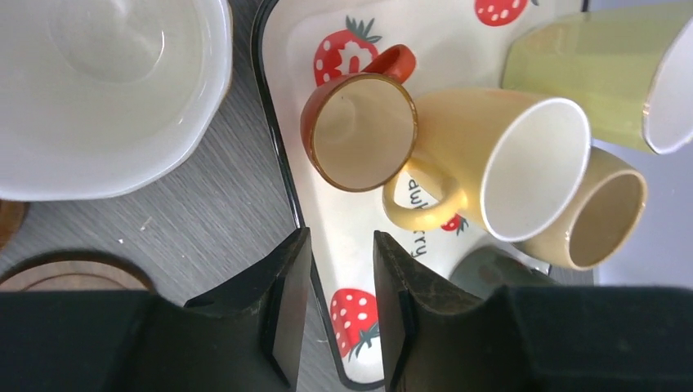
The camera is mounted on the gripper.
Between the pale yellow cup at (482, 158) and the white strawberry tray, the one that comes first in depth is the pale yellow cup.
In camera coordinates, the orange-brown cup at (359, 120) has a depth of 9 in.
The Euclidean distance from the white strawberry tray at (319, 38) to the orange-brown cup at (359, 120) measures 2 in.
